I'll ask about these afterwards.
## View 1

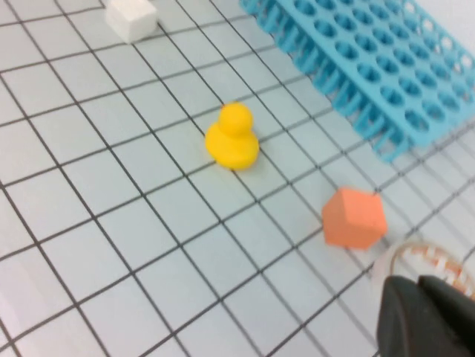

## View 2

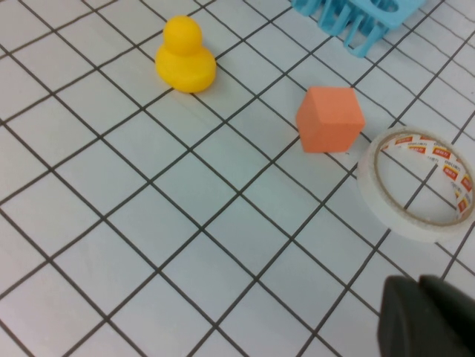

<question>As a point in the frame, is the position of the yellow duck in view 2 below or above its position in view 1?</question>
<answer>Above.</answer>
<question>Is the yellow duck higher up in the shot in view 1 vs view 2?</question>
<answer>No.</answer>
